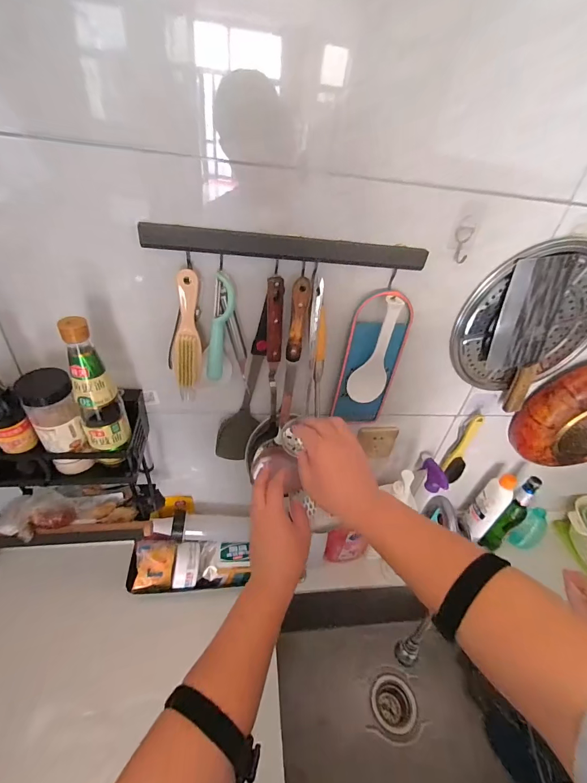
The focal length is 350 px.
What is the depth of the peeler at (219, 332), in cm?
50.9
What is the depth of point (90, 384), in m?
0.474
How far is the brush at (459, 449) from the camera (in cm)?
76.8
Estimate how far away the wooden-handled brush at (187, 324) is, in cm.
50.2
